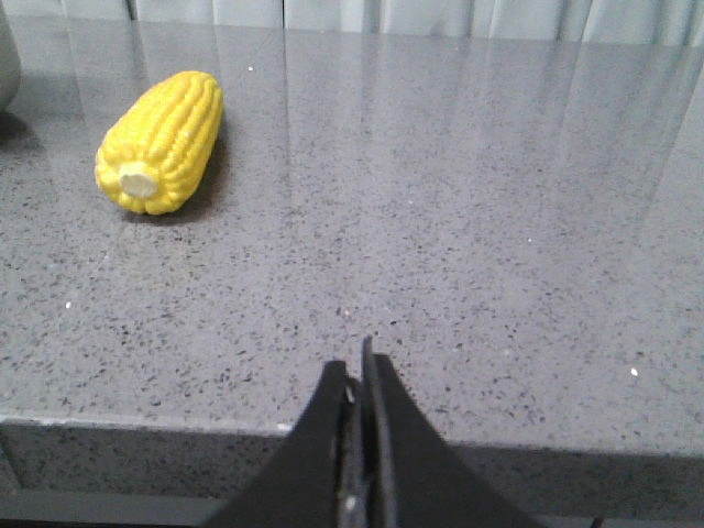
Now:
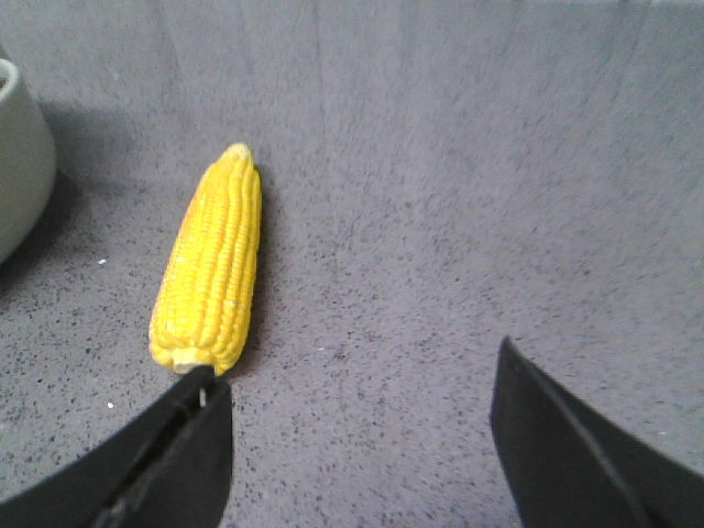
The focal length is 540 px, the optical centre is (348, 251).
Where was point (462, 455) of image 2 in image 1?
[422, 272]
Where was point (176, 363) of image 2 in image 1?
[122, 175]
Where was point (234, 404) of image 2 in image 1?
[181, 238]
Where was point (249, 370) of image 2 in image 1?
[199, 219]
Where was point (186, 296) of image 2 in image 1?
[138, 124]
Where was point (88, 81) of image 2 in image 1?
[62, 61]
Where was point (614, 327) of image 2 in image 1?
[570, 200]
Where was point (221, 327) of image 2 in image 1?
[173, 146]
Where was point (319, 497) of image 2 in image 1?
[268, 297]
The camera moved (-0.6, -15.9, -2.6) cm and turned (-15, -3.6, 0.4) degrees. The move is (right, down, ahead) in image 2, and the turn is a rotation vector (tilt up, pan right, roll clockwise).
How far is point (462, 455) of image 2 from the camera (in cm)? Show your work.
Match in image 1: (422, 272)
Lens distortion: small
Corrected for the turn = (422, 272) rotated by (15, 3.6, -0.4) degrees = (459, 127)
Parallax in y = 127 - 455 = -328 px
Pixels from centre = 127 - 251 = -124 px
Depth = (focal length * move down - pixels from centre * move ahead) / parallax = (540 * (-15.9) - (-124) * (-2.6)) / (-328) = (-8586 - 322.4) / (-328) = -8908.4 / (-328) = 27.2 cm
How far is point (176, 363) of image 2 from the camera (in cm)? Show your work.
Match in image 1: (122, 175)
Lens distortion: small
Corrected for the turn = (122, 175) rotated by (15, 3.6, -0.4) degrees = (145, 27)
Parallax in y = 27 - 363 = -336 px
Pixels from centre = 27 - 251 = -224 px
Depth = (focal length * move down - pixels from centre * move ahead) / parallax = (540 * (-15.9) - (-224) * (-2.6)) / (-336) = (-8586 - 582.4) / (-336) = -9168.4 / (-336) = 27.3 cm
